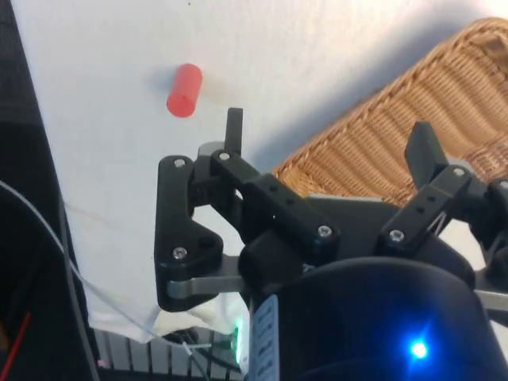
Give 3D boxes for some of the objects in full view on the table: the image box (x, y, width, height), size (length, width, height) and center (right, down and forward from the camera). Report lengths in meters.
1. red cylinder: [167, 64, 35, 53]; [0.028, 0.027, 0.065]; [-0.071, -0.109, 0.512] m

